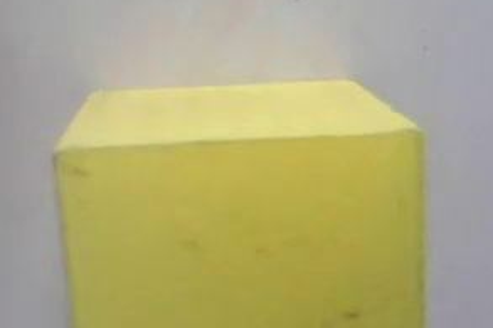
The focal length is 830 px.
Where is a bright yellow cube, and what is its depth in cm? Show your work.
Pixel: (243, 221)
Edge pixels: (71, 291), (422, 266)
Size in the image = sqrt((422 - 71)^2 + (291 - 266)^2) = 352 px
Physical size ≈ 5.8 cm
Distance = focal length * physical size / size in the image = 830 * 5.8 / 352 = 13.7 cm
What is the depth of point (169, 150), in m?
0.131
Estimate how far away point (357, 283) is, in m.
0.139
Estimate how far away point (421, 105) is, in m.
0.196
